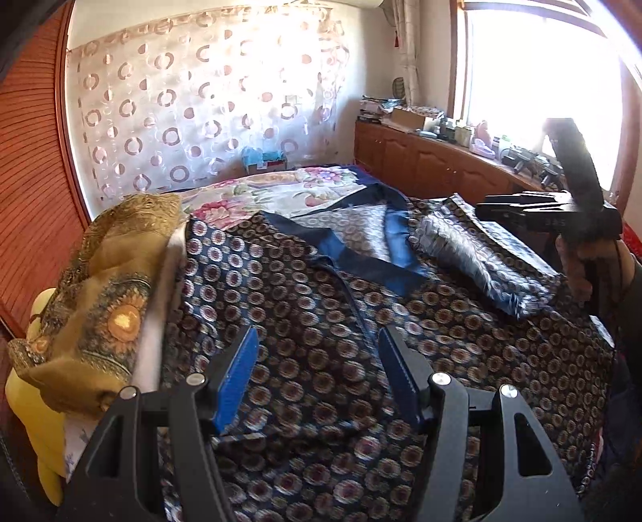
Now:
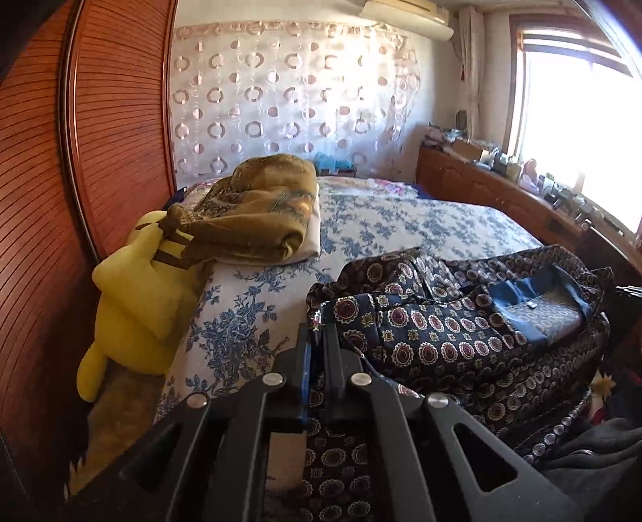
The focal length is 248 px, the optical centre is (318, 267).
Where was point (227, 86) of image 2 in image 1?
[138, 96]
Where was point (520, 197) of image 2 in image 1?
[474, 163]
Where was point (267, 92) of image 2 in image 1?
[180, 93]
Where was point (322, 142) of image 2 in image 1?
[246, 135]
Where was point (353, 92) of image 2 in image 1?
[274, 76]
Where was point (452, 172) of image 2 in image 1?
[393, 145]
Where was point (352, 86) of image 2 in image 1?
[273, 69]
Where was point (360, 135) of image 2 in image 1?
[287, 120]
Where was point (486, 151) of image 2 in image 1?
[429, 118]
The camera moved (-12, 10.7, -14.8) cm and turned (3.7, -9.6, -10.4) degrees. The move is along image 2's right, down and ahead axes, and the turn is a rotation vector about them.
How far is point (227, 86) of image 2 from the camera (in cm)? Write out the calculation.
In image 1: (138, 96)
Lens distortion: too large to triangulate
Depth by eye ~ 150.2 cm
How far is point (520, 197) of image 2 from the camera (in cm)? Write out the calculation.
In image 1: (474, 163)
Lens distortion: too large to triangulate
Depth by eye ~ 112.0 cm
